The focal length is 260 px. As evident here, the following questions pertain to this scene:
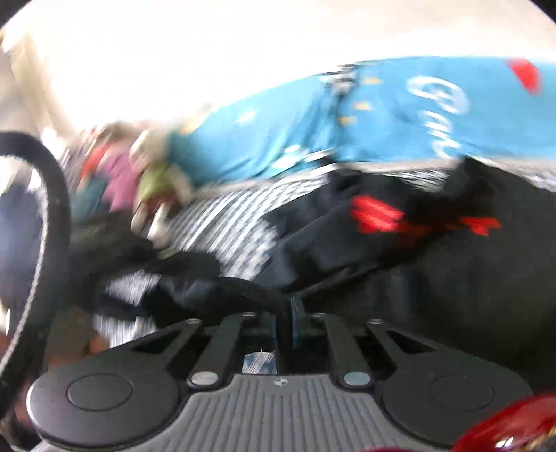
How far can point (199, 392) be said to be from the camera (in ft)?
0.16

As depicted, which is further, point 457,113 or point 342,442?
point 457,113

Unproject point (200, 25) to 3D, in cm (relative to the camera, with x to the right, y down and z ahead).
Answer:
(-17.5, -47.4, 40.7)

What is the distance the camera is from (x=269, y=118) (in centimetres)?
36.9

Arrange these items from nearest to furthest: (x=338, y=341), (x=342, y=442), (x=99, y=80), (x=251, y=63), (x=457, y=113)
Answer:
1. (x=342, y=442)
2. (x=338, y=341)
3. (x=457, y=113)
4. (x=251, y=63)
5. (x=99, y=80)

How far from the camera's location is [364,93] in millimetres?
336

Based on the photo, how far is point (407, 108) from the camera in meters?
0.31

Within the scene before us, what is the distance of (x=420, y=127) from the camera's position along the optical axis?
314 mm

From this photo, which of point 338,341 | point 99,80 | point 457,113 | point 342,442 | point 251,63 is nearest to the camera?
point 342,442

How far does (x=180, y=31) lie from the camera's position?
424 millimetres

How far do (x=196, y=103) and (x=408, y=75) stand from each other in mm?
438

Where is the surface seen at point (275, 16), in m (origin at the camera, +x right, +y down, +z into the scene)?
(-0.008, -0.427, 0.358)

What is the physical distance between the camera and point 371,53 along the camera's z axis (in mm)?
337

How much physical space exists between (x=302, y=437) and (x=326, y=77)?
42.8 centimetres

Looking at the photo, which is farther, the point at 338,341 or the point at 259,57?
the point at 259,57

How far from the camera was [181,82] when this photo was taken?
1.689 ft

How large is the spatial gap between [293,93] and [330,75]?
0.07 meters

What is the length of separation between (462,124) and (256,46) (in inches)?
15.91

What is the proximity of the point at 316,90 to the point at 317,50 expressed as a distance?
11.7 cm

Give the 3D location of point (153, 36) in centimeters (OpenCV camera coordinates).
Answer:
(-31.9, -51.4, 44.6)

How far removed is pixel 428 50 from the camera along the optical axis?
297 mm

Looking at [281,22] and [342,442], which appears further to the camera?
[281,22]

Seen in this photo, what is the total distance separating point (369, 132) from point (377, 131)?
0.01 m
